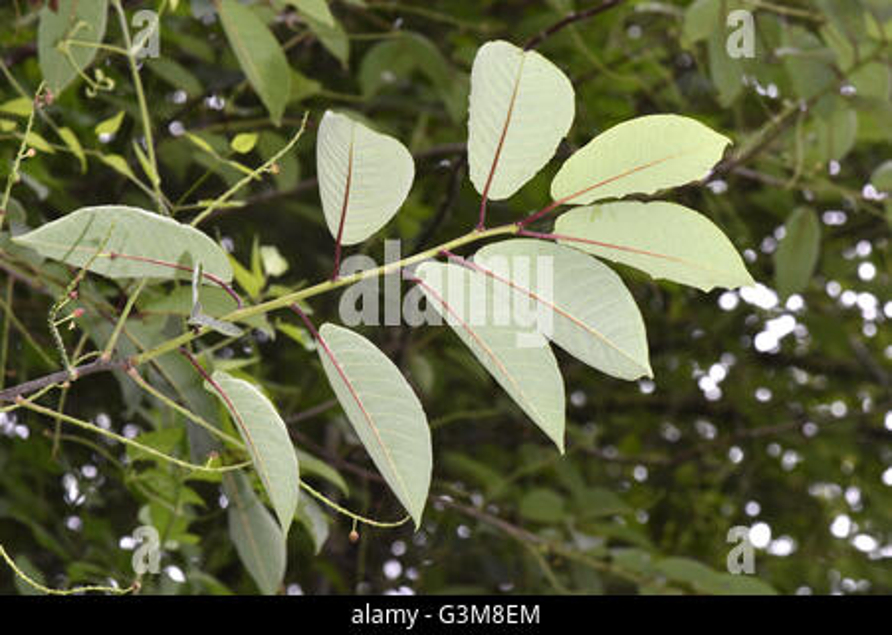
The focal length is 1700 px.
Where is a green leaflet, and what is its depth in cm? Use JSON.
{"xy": [127, 245], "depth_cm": 73.2}
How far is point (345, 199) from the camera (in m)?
0.724
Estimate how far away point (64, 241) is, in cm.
70.9
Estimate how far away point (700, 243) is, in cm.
70.9
